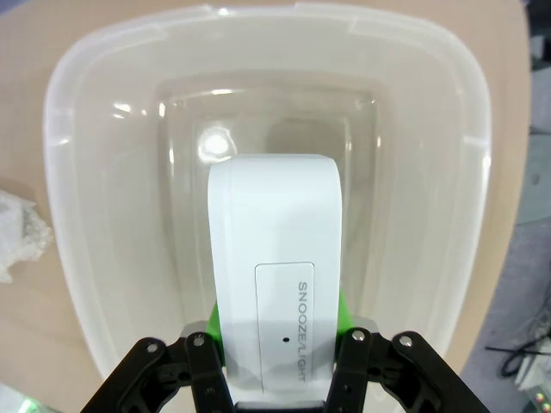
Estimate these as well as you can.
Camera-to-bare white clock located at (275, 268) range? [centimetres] Approximately 10.4 centimetres.
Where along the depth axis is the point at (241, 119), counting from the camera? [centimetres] Approximately 21.9 centimetres.
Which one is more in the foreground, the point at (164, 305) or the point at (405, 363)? The point at (405, 363).
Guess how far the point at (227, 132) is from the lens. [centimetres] Approximately 22.5 centimetres.
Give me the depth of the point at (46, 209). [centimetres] Approximately 25.0 centimetres.
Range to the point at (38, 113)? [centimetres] Approximately 22.0 centimetres.
